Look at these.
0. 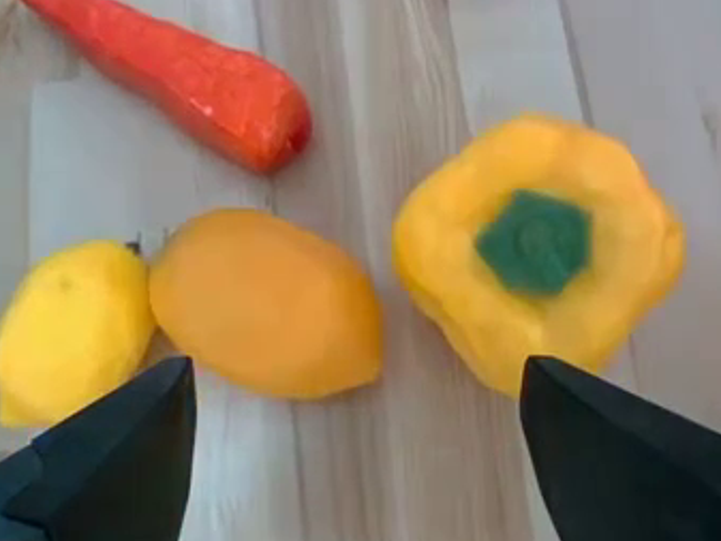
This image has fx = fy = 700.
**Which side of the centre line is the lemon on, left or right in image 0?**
Left

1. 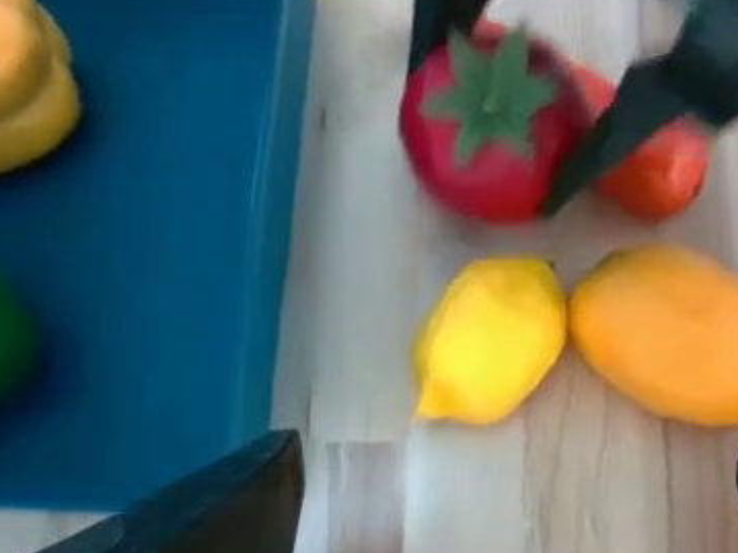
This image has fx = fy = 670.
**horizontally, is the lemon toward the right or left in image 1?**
Right

